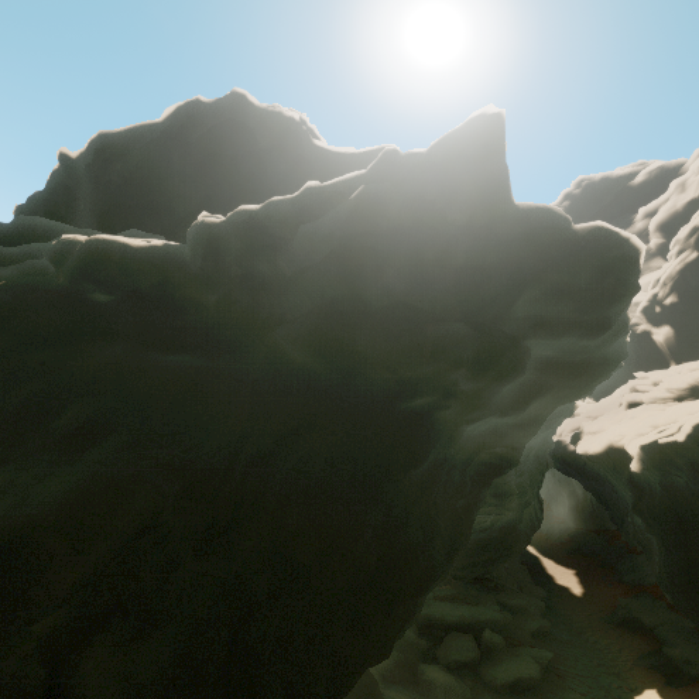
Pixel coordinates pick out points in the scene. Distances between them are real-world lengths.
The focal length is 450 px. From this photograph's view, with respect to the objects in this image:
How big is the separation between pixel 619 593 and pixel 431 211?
2996 centimetres

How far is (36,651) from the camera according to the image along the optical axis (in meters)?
9.99

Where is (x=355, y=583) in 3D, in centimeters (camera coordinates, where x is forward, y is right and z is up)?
(1075, 18, -533)

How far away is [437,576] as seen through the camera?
42.4ft

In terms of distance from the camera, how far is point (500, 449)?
15.3m

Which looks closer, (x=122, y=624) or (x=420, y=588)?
(x=122, y=624)

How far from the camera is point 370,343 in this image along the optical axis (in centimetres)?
1170

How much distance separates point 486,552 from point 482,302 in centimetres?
1848

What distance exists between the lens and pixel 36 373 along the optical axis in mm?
13331

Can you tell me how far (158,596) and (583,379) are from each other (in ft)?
40.5

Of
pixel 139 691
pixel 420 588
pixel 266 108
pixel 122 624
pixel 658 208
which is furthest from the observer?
pixel 658 208

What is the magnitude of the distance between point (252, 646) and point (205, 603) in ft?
4.28

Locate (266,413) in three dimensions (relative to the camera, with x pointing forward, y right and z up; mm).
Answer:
(12330, -2152, -1633)

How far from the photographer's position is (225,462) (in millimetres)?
11791

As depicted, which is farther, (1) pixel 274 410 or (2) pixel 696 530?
(2) pixel 696 530

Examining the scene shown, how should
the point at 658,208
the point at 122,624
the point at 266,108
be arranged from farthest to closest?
the point at 658,208
the point at 266,108
the point at 122,624

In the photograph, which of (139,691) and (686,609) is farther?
(686,609)

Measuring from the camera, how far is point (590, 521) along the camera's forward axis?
41.3 metres

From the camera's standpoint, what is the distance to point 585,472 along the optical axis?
32.4m

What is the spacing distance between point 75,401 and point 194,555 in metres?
5.34

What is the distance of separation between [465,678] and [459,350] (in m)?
13.6

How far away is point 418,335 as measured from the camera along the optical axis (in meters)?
10.4

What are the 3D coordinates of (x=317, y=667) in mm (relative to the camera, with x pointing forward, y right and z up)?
(9742, -611, -6437)
